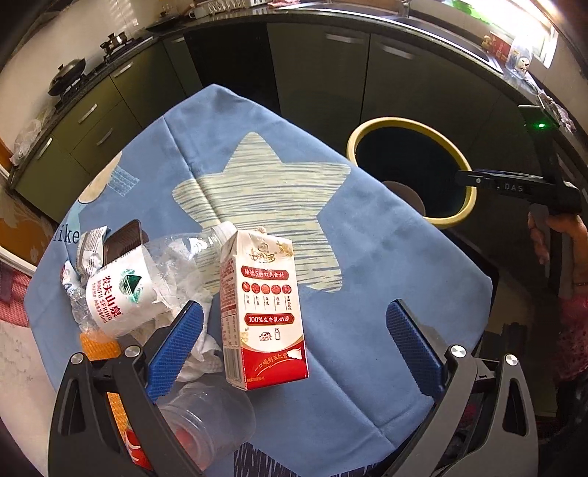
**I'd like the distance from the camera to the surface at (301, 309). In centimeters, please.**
~19.2 cm

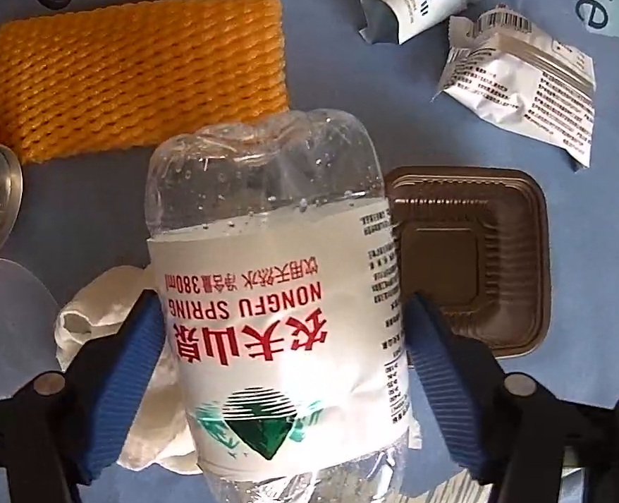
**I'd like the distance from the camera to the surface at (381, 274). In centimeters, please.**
~10.0 cm

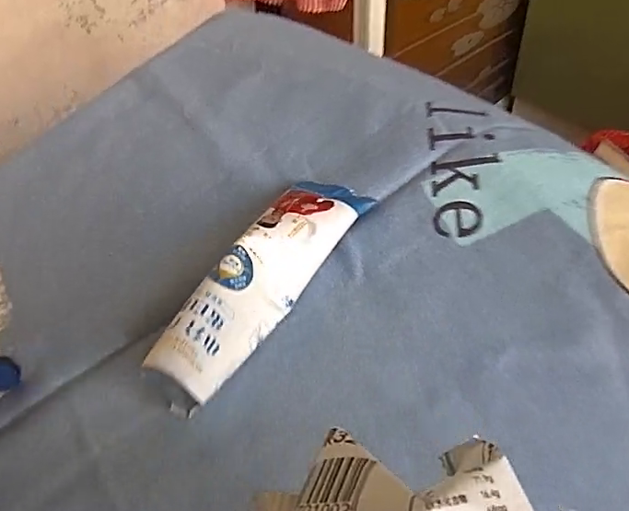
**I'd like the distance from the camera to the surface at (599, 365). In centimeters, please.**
~18.9 cm

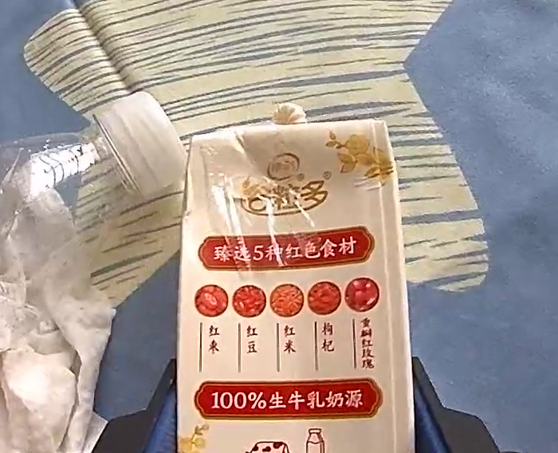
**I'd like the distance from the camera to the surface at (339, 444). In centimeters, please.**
~9.2 cm

